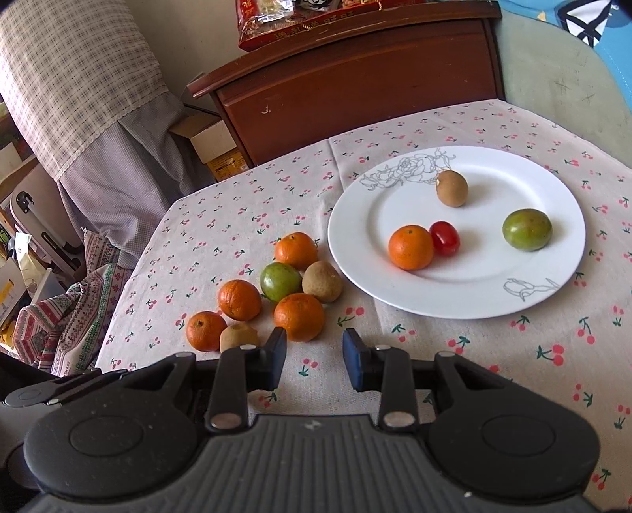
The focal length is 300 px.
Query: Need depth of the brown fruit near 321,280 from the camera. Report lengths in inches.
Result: 7.4 inches or so.
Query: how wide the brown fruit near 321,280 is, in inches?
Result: It measures about 1.1 inches.
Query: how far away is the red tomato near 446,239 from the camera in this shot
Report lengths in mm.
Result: Estimated at 173 millimetres.
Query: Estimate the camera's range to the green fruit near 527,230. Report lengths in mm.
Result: Looks like 145 millimetres.
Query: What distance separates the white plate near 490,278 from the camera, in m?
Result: I'd estimate 0.154 metres.
